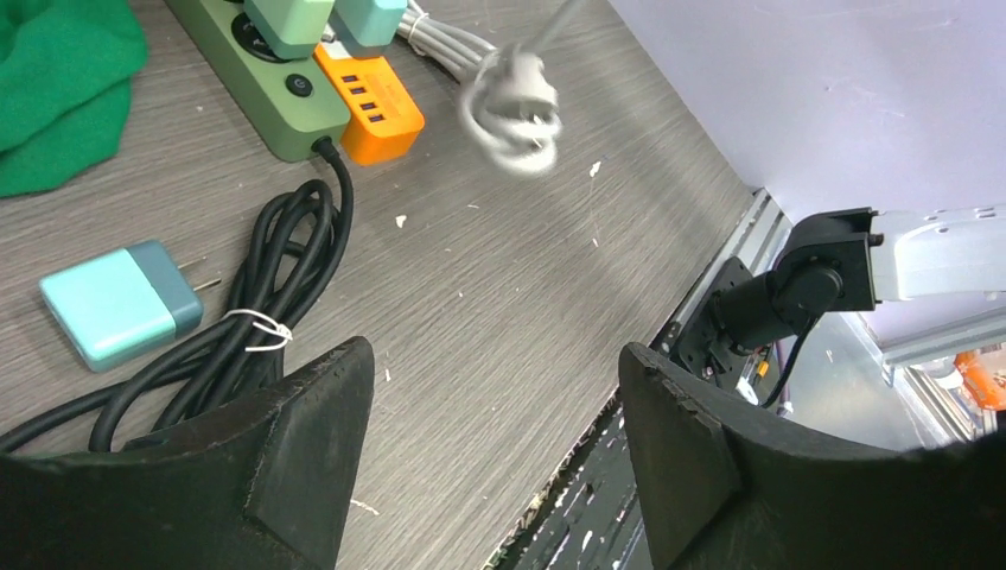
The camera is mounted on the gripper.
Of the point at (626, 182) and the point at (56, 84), the point at (56, 84) is higher.
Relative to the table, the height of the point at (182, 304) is 0.028 meters.
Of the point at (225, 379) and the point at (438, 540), the point at (225, 379) is higher.
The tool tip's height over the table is 0.151 meters.
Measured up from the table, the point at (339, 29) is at 0.039 meters.
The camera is 0.269 meters above the table.
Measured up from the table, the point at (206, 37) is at 0.016 meters.
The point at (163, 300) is 0.028 meters above the table.
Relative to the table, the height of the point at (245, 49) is 0.031 meters.
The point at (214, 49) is 0.015 meters above the table.
